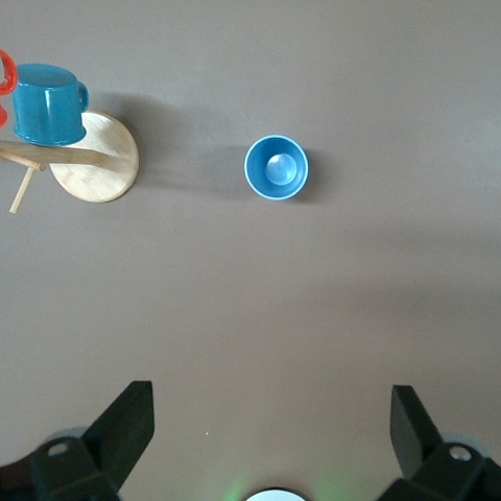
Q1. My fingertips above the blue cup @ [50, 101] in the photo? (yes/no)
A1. No.

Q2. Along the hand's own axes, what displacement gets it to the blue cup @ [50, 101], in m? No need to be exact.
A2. Left: 0.26 m, then up: 0.20 m, then forward: 0.29 m.

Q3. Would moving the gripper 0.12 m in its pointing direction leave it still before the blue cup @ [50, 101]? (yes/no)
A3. Yes.

